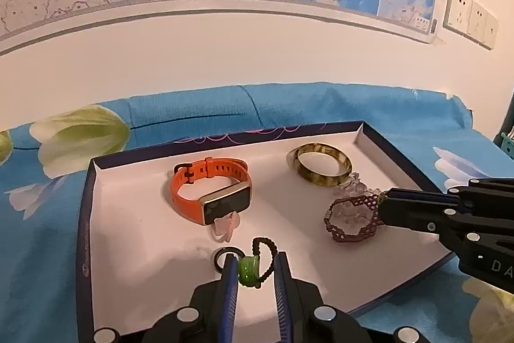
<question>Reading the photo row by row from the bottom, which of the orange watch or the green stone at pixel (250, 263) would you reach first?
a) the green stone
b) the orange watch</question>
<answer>a</answer>
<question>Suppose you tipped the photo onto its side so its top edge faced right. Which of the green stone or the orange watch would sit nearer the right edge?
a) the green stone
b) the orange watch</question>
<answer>b</answer>
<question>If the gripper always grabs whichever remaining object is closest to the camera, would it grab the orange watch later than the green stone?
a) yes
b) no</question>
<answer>a</answer>
